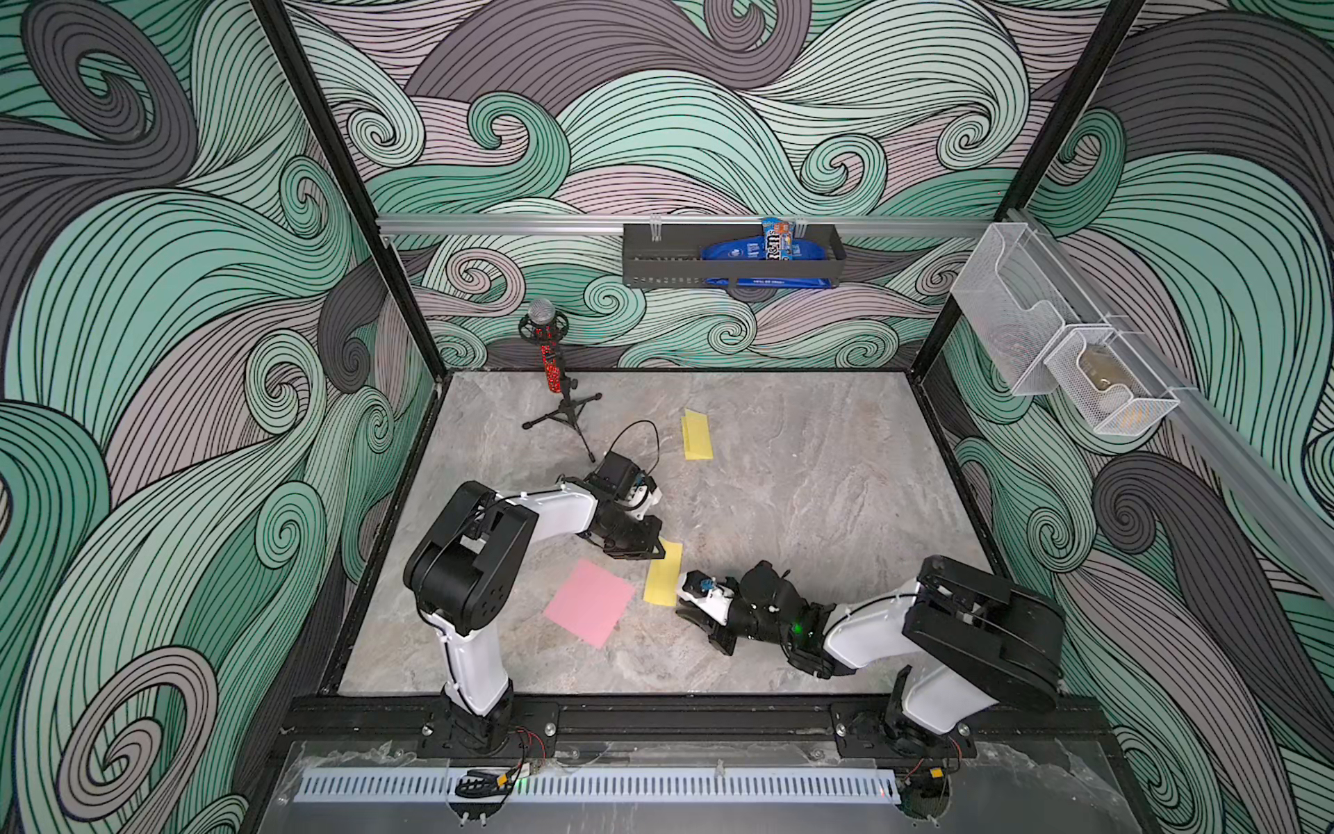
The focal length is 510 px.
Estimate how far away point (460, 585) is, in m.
0.490
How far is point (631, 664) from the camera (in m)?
0.812
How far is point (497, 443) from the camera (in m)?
1.101
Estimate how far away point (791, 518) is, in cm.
97.8
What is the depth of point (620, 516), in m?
0.821
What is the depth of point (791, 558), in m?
0.928
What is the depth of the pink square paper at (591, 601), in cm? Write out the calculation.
Opposite edges: (561, 583), (621, 619)
Real size ≈ 12.4 cm
Size in the image = √((621 - 561)² + (619 - 583)²) = 70 px
Depth = focal length · real size / size in the image = 510 · 12.4 / 70 = 90.3 cm
